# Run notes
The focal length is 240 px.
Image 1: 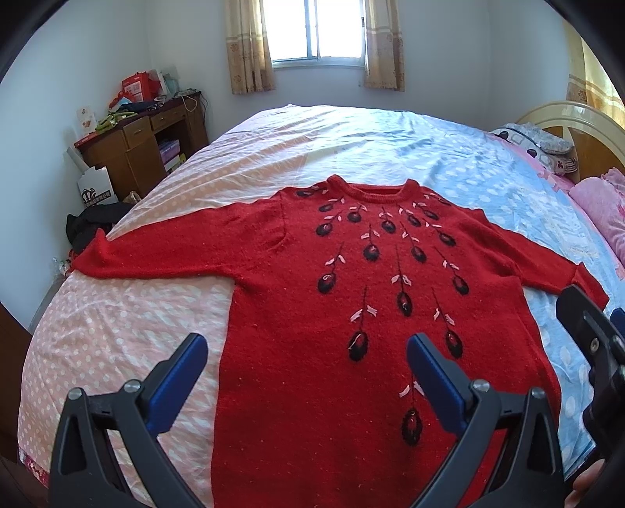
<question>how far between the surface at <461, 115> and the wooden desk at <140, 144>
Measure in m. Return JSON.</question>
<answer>{"answer_m": 2.69}</answer>
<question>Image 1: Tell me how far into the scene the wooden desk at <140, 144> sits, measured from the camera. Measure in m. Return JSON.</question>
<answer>{"answer_m": 1.20}</answer>
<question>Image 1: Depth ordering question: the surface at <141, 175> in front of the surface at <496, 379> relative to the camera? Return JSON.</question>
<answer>{"answer": false}</answer>
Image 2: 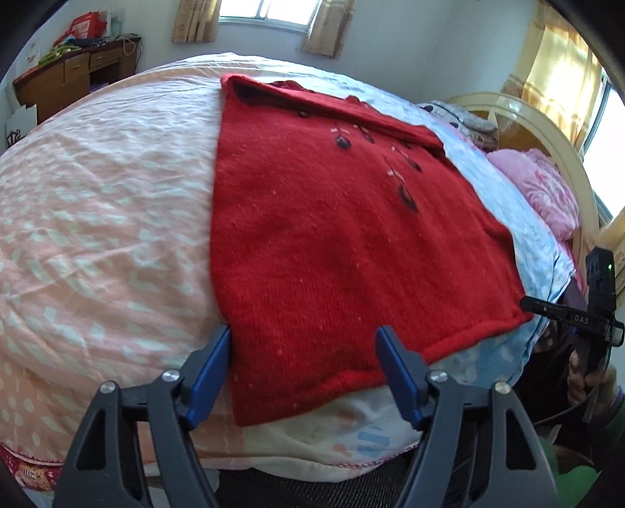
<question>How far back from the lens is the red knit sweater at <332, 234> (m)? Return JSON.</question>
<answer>{"answer_m": 0.14}</answer>
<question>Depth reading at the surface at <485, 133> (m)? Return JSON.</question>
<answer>{"answer_m": 1.11}</answer>
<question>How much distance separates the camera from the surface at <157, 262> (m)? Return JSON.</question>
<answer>{"answer_m": 0.11}</answer>
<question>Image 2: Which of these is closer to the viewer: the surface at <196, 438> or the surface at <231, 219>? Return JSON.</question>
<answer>{"answer": "surface at <196, 438>"}</answer>
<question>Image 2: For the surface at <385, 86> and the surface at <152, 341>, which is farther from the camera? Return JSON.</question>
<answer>{"answer": "surface at <385, 86>"}</answer>
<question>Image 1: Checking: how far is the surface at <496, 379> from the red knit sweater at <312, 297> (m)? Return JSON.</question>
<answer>{"answer_m": 0.21}</answer>
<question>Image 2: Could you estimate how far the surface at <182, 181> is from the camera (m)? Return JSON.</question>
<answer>{"answer_m": 0.14}</answer>
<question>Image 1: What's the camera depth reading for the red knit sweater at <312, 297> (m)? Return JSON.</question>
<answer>{"answer_m": 0.24}</answer>
